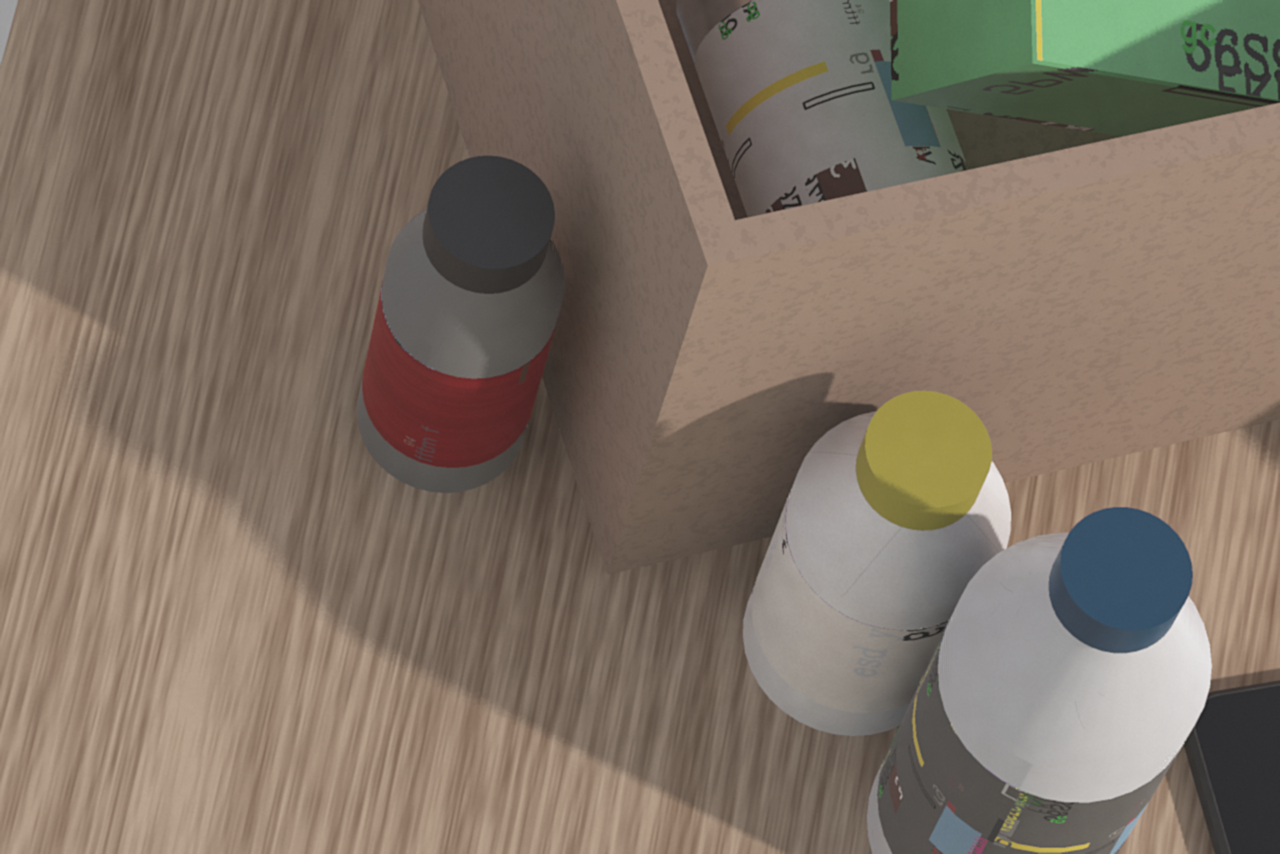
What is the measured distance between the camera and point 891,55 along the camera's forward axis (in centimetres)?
132.1

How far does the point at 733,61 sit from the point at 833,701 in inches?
6.57

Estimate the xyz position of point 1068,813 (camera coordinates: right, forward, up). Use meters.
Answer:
(0.099, 1.266, -0.089)

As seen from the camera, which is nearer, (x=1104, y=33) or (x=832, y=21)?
(x=1104, y=33)

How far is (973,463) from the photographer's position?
1.274 m

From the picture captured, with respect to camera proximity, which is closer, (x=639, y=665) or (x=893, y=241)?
(x=893, y=241)

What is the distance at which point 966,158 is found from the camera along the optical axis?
1.435m

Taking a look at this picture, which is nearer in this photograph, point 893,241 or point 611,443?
point 893,241

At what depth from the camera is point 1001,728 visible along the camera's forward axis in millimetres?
1245

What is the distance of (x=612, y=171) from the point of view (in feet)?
4.208

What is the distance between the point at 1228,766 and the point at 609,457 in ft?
0.567

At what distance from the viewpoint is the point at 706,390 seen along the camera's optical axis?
1285mm

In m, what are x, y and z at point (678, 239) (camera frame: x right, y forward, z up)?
(0.009, 1.240, 0.042)

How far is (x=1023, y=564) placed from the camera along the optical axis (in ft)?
4.098

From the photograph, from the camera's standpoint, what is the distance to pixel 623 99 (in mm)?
1259

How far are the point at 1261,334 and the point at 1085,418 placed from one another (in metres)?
0.050

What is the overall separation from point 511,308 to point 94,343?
13.4 centimetres

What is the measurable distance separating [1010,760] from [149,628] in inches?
9.03

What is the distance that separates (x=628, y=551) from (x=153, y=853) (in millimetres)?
140

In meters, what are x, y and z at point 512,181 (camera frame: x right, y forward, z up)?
(-0.030, 1.291, 0.058)

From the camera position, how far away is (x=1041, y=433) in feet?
4.513
